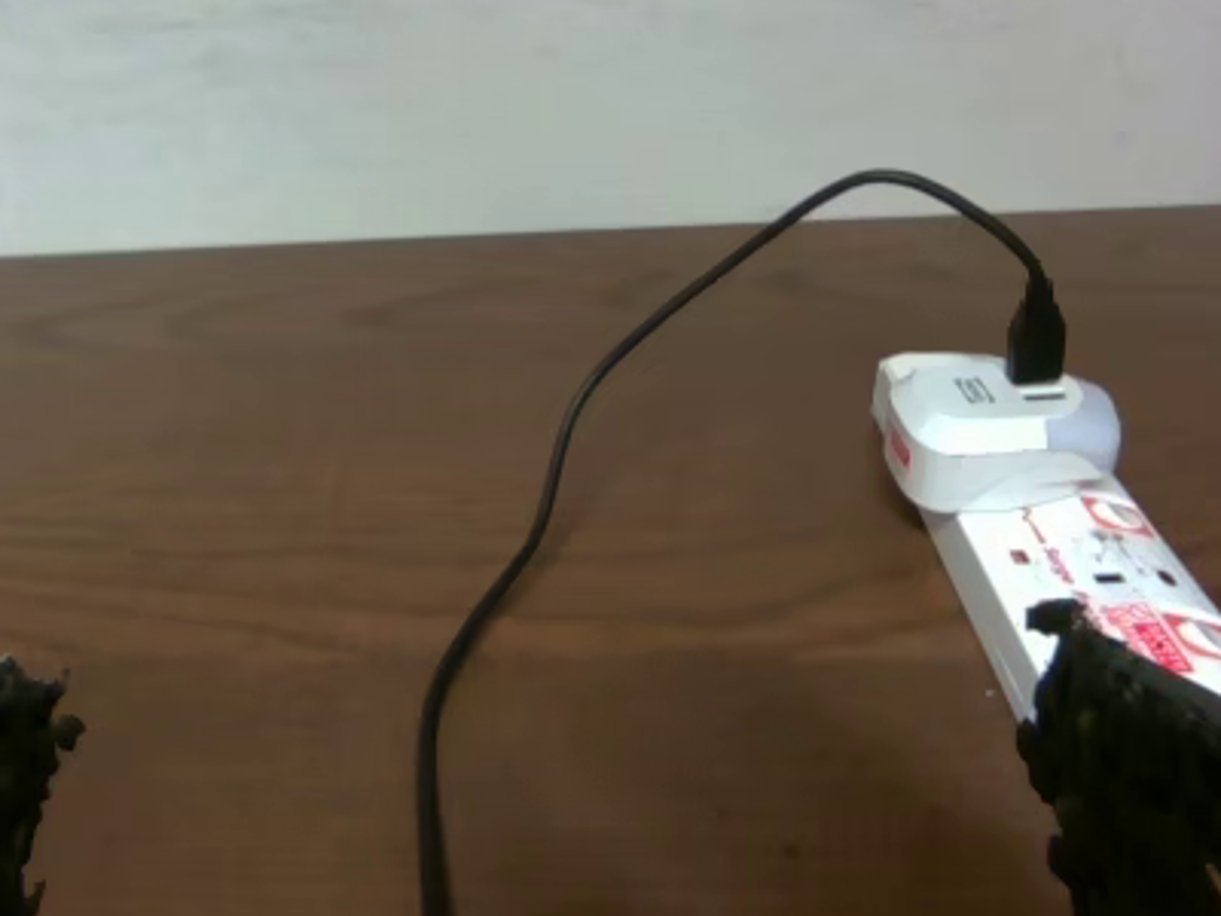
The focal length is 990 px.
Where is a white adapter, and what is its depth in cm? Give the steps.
Position in the image: (999, 450)
Endpoints: (974, 626), (1146, 522)
Size in the image = √((1146 − 974)² + (626 − 522)²) = 201 px
True size ≈ 6.4 cm
Distance from the camera = focal length × true size / size in the image = 990 × 6.4 / 201 = 31.5 cm
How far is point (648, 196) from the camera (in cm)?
60.0
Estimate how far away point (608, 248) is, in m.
0.587
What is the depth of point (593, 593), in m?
0.344
